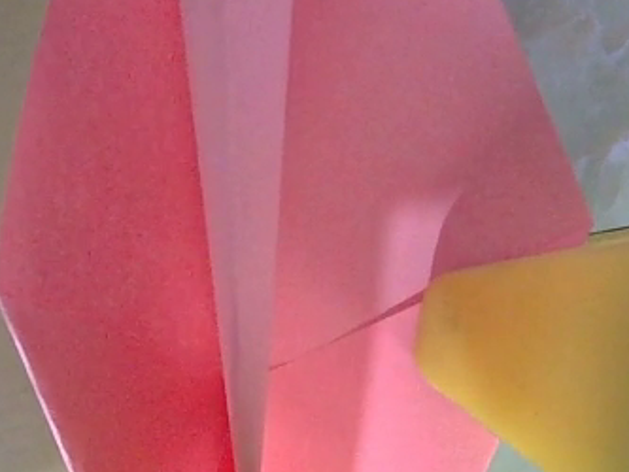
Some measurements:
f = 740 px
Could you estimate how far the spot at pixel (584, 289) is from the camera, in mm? about 89 millimeters
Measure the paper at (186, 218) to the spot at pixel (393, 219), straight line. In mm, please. about 30 millimeters
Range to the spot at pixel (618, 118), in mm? about 198 millimeters
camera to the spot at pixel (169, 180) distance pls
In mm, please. about 106 millimeters
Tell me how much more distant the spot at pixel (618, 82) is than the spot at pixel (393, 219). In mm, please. about 86 millimeters
